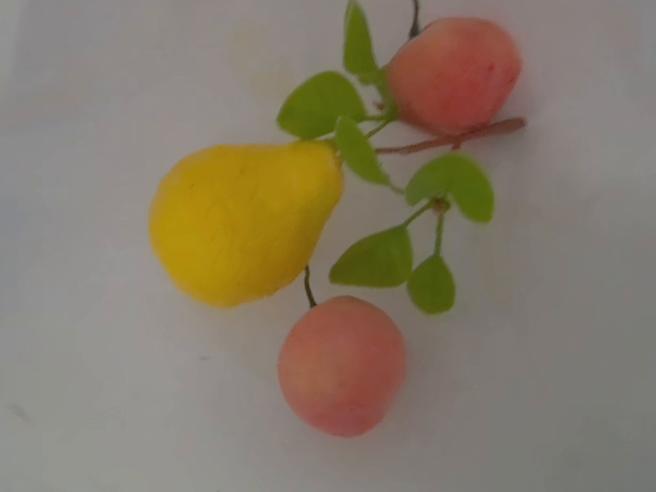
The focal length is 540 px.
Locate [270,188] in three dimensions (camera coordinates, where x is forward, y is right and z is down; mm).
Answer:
(174, -20, -18)

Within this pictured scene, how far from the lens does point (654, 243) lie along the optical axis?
0.171 m

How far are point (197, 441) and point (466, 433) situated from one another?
0.109 metres

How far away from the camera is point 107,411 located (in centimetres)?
25.1

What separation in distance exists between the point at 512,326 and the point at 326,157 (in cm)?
7.6

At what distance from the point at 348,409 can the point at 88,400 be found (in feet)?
0.507

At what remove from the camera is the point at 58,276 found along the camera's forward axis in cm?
28.4

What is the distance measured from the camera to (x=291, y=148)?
184 mm

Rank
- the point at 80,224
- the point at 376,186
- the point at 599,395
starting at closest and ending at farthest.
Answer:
the point at 599,395, the point at 376,186, the point at 80,224

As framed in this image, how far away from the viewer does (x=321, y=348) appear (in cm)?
17.2

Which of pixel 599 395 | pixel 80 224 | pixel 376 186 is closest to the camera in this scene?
pixel 599 395

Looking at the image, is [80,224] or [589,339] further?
[80,224]

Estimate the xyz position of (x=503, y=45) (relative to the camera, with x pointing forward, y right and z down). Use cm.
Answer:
(19.2, 5.5, -6.3)

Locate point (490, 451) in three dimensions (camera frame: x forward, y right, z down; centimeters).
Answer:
(17.4, 4.5, 5.6)

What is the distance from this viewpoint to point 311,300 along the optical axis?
210 millimetres

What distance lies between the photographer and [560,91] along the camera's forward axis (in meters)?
0.194

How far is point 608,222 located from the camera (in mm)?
178

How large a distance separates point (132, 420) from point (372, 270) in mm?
134

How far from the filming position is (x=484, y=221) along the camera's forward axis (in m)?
0.192

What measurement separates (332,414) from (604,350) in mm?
77

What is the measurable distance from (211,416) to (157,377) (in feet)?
0.119

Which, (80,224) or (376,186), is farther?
(80,224)

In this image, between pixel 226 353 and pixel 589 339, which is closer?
pixel 589 339
